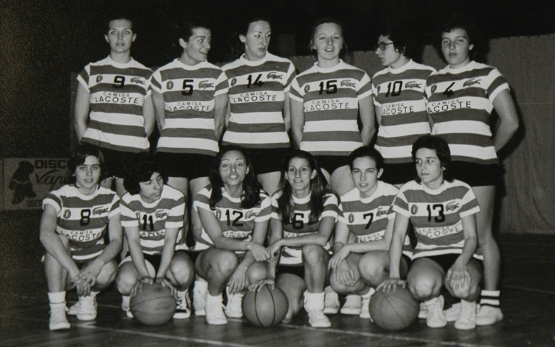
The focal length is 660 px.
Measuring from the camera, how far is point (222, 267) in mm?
4539

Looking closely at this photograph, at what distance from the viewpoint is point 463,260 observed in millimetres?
4172

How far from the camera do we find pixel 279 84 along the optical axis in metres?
5.04

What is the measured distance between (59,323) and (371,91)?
2735 millimetres

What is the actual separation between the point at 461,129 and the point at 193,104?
1.97 m

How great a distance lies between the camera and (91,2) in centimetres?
1405

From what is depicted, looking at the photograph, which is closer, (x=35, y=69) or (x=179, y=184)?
(x=179, y=184)

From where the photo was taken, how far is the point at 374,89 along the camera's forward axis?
16.3ft

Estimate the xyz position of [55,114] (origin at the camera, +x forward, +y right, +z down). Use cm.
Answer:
(1578, -533, -141)

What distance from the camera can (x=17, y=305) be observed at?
5125mm

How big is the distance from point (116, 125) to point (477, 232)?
2764mm

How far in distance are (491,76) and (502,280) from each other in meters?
2.46

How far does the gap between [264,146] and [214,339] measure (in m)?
1.59

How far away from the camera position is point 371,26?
13055 millimetres

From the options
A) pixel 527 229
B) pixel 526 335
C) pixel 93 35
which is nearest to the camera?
pixel 526 335

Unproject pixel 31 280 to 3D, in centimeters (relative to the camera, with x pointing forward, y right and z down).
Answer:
(634, -237, 103)

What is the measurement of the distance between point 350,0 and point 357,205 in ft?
30.6

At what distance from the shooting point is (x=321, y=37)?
4.89 meters

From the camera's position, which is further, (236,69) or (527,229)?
(527,229)

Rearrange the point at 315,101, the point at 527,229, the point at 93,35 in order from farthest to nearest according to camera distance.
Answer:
1. the point at 93,35
2. the point at 527,229
3. the point at 315,101

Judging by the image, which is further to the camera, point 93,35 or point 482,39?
point 93,35

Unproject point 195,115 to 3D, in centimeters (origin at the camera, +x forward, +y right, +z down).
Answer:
(500, -62, -44)

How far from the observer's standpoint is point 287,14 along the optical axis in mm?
13211
